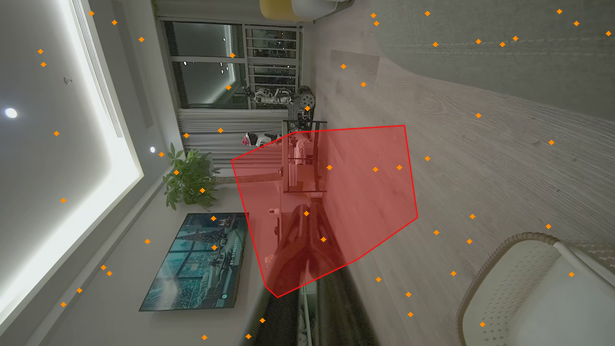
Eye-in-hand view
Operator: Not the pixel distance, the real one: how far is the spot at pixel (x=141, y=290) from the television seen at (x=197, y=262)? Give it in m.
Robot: 0.50m
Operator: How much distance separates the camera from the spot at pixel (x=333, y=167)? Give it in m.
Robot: 2.15m
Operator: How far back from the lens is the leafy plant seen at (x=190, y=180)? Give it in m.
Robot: 3.20m
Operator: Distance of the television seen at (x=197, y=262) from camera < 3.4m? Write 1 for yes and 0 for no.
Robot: 1
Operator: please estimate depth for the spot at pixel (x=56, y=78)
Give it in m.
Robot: 2.32m
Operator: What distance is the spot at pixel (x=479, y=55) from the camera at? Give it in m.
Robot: 0.24m
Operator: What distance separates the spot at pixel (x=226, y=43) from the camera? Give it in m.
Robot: 3.49m
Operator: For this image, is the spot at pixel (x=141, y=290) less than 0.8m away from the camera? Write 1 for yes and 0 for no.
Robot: 0
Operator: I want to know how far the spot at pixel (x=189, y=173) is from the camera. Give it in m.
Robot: 3.19m
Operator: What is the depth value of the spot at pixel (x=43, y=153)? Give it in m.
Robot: 2.20m
